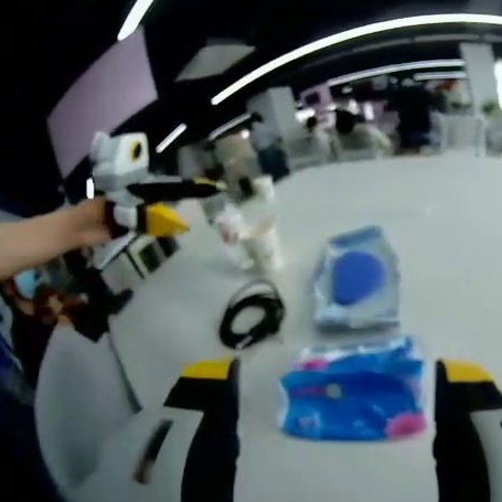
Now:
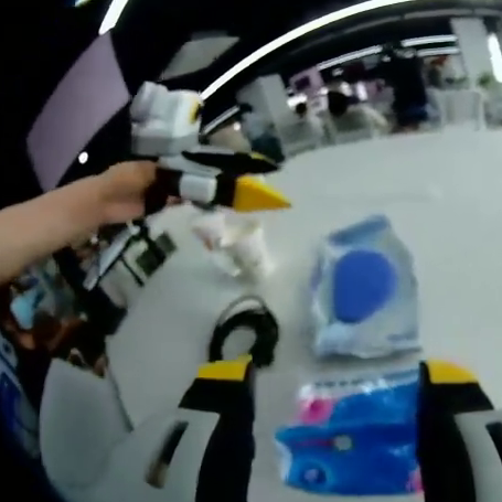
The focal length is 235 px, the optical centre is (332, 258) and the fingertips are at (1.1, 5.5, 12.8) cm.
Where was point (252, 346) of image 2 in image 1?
[260, 322]
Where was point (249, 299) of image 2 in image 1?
[261, 284]
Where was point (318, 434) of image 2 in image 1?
[313, 382]
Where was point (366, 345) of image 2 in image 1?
[356, 320]
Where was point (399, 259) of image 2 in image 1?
[388, 260]
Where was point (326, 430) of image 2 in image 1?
[320, 379]
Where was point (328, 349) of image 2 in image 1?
[325, 323]
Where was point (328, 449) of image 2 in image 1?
[320, 397]
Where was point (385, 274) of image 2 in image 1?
[375, 270]
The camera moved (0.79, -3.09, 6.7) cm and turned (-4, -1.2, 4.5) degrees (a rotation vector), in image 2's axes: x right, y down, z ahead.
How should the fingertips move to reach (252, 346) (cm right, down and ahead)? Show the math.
Match in image 1: (260, 322)
Lens distortion: too large to triangulate
Depth ≈ 24.6 cm
Right of the camera ≈ -9.3 cm
Down from the camera ≈ 10.3 cm
Offset = (right, down, depth) - fingertips = (-9.3, 10.3, 24.6) - (1.1, 5.5, 12.8) = (-10.4, 4.8, 11.8) cm
Would the fingertips close on that exact spot? no
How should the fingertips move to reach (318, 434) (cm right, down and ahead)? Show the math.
Match in image 1: (313, 382)
Lens distortion: too large to triangulate
Depth ≈ 13.7 cm
Right of the camera ≈ -1.1 cm
Down from the camera ≈ 13.0 cm
Offset = (right, down, depth) - fingertips = (-1.1, 13.0, 13.7) - (1.1, 5.5, 12.8) = (-2.2, 7.5, 0.9) cm
Would the fingertips close on that exact spot? no
